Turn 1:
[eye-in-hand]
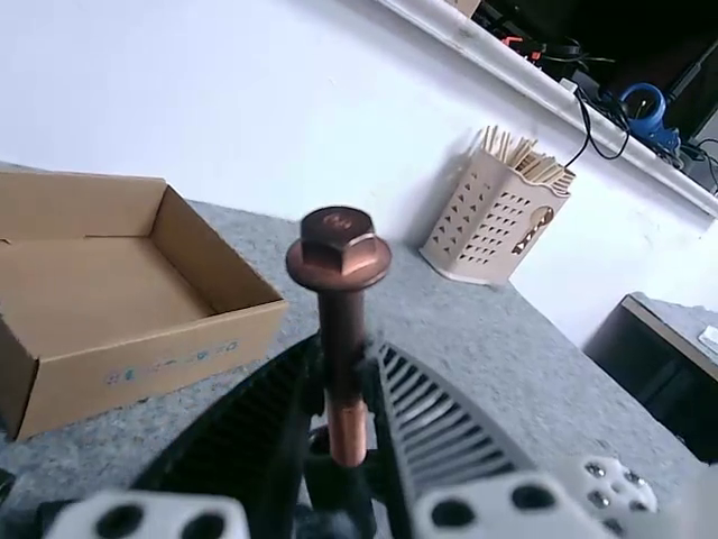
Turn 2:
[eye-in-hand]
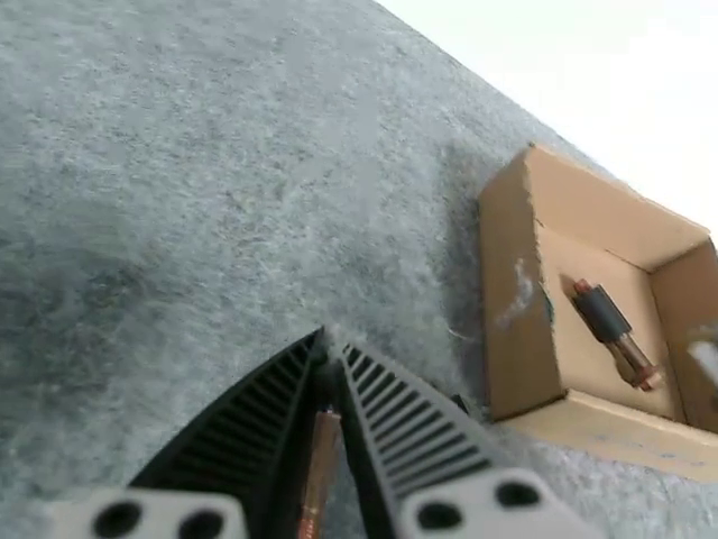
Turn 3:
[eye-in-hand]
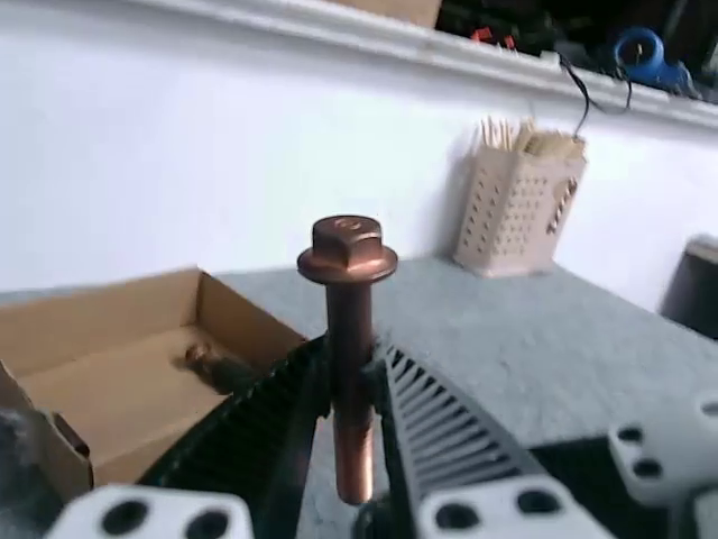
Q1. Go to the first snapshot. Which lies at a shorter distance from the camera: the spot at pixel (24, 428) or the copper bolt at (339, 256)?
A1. The copper bolt at (339, 256).

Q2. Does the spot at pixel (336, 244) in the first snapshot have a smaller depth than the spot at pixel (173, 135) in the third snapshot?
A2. Yes.

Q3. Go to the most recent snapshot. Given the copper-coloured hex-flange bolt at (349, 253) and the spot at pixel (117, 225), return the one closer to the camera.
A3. The copper-coloured hex-flange bolt at (349, 253).

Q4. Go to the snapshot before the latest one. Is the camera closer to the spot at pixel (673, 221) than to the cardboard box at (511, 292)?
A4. No.

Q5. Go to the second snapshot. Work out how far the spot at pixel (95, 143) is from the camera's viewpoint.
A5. 0.228 metres.

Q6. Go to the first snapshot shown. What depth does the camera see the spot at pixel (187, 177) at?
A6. 0.487 metres.

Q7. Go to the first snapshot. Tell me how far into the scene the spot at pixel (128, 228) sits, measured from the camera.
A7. 0.375 metres.

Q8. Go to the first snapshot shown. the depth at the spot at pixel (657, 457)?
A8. 0.525 metres.

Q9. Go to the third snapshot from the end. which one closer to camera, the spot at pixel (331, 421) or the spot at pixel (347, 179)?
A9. The spot at pixel (331, 421).

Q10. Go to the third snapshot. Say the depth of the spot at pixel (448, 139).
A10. 0.634 metres.

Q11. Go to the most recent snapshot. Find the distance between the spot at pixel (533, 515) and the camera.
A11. 0.072 metres.

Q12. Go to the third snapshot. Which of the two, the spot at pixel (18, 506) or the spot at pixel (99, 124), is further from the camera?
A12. The spot at pixel (99, 124).

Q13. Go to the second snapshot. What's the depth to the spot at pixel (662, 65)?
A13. 0.358 metres.

